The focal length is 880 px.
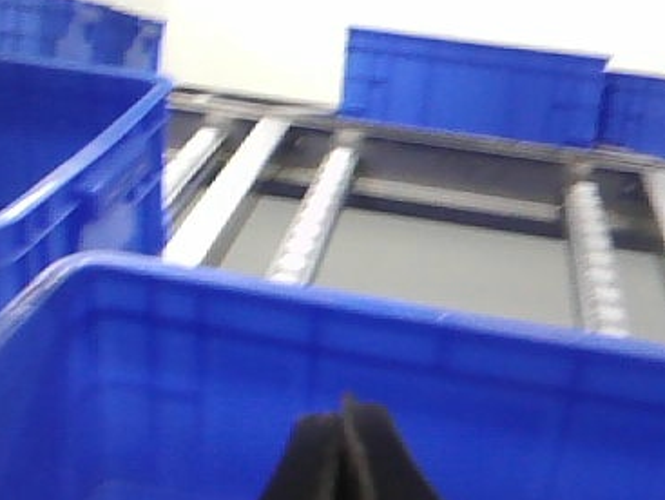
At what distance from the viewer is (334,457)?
9.9 centimetres

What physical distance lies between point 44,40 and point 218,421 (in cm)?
121.7

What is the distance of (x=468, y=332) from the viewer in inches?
17.82

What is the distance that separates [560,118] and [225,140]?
21.80 inches

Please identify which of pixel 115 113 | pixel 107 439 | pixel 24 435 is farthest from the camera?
pixel 115 113

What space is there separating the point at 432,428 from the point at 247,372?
105mm

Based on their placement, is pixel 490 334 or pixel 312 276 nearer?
pixel 490 334

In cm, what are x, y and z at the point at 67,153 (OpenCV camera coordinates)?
(-24.0, -8.8, 80.6)

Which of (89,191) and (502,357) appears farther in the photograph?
(89,191)

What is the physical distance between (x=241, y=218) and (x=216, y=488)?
440 mm

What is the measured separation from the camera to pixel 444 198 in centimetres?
108.2

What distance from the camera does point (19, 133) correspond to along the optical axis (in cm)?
80.7

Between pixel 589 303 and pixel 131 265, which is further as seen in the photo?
pixel 589 303

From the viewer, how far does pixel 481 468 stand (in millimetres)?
490

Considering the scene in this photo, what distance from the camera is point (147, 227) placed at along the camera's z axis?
0.760 meters

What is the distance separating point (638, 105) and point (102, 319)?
132.9 centimetres

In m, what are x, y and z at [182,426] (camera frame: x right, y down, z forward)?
(-0.087, 0.102, 0.517)

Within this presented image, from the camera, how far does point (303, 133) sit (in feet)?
3.597

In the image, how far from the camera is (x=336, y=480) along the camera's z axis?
0.095 meters

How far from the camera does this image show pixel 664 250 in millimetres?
1023

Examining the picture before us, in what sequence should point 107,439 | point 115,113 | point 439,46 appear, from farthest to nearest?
point 439,46
point 115,113
point 107,439

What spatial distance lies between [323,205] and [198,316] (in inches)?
19.36

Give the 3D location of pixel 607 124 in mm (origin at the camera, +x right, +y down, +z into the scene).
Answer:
(499, -228, 1608)
